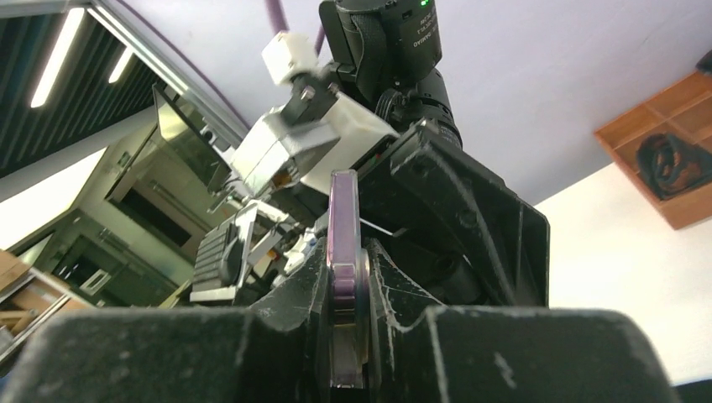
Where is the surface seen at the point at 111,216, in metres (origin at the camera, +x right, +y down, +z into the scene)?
(-3.290, 0.183, 4.874)

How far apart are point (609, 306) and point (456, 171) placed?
0.462 meters

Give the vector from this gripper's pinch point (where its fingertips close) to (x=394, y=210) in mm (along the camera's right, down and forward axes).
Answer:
(24, -13, 51)

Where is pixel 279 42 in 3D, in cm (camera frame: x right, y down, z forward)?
(-3.2, -6.9, 15.7)

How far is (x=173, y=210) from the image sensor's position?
5249 mm

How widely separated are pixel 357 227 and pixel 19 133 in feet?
13.921

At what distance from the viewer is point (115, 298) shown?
4659 mm

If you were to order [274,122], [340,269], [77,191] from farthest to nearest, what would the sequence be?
[77,191] > [274,122] > [340,269]

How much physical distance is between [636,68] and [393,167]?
0.695m

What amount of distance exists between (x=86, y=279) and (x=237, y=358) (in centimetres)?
572.6

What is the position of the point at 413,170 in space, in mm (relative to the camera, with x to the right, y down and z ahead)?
(27, -15, 164)

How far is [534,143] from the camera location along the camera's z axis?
73.2 cm

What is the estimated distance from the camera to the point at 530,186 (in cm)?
78.3

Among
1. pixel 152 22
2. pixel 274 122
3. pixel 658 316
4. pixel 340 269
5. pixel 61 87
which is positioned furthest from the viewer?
pixel 61 87

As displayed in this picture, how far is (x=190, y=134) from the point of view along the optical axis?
713 millimetres

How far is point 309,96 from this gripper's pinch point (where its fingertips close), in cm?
6.6

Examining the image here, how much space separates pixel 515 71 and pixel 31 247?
5.652 meters

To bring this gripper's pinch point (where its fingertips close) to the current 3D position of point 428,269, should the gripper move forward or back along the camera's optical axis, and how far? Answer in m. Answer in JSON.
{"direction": "forward", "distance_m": 0.062}

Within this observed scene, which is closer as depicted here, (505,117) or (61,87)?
(505,117)

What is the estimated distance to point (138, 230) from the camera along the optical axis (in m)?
5.001

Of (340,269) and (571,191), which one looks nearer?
(340,269)

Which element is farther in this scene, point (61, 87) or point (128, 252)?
point (128, 252)

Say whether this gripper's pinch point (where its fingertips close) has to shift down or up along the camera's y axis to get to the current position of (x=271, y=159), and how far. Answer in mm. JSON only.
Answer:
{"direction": "up", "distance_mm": 36}

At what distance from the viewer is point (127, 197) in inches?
198.27

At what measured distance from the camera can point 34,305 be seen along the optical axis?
8.901ft

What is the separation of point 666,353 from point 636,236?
7.30 inches

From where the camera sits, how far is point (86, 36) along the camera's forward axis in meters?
2.897
